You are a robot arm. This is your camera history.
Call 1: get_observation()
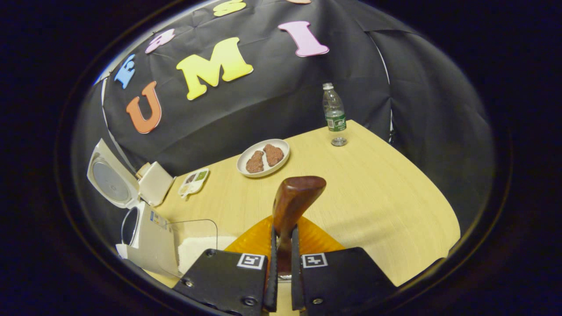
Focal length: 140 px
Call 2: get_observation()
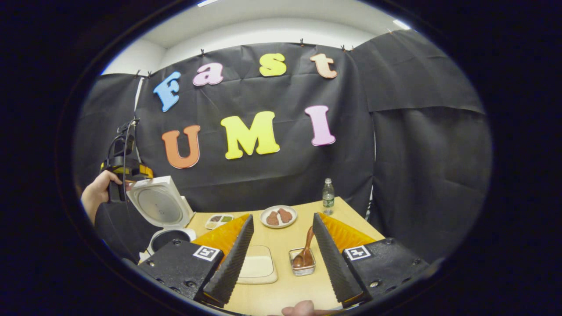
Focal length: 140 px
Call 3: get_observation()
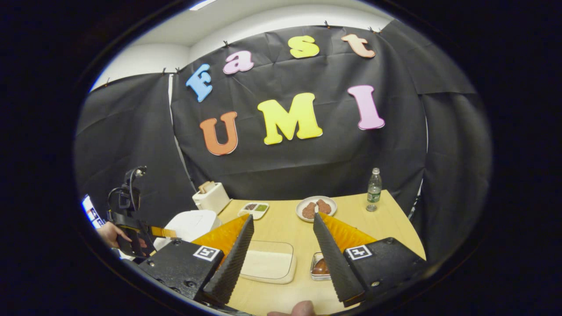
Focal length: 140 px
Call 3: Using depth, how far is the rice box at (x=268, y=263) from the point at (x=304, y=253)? Approx. 13.8 centimeters
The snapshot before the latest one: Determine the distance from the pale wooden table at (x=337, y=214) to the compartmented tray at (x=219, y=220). Approx. 67.8 centimeters
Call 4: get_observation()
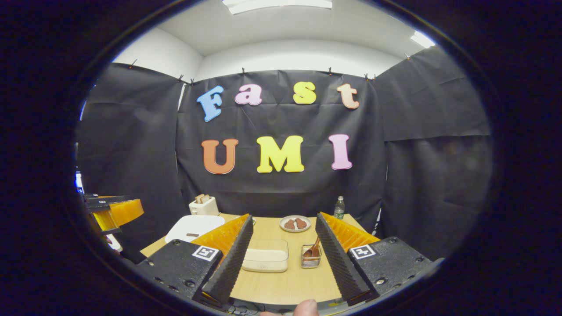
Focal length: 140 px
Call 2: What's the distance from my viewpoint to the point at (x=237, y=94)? Approx. 83.7 centimeters
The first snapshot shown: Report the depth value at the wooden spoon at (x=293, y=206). Approx. 8.5 centimeters
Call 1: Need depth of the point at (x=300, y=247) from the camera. Approx. 7.8 centimeters
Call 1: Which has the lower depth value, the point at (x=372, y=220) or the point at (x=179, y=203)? The point at (x=372, y=220)
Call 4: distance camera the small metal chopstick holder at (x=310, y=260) Approx. 43.6 centimeters
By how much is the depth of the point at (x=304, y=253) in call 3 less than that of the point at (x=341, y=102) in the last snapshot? 70.5 centimeters
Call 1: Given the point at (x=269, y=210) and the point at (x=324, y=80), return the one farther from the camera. The point at (x=324, y=80)
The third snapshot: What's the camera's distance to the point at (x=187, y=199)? Approx. 88.4 centimeters
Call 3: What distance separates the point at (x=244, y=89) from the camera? Approx. 81.7 centimeters
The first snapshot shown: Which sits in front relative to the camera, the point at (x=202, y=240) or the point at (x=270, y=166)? The point at (x=202, y=240)
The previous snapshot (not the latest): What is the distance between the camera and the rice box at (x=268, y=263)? Approx. 35.7 centimeters
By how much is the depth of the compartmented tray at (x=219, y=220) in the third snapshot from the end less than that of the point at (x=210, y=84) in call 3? 11.2 centimeters
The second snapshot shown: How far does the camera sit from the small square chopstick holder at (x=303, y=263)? Approx. 33.7 centimeters
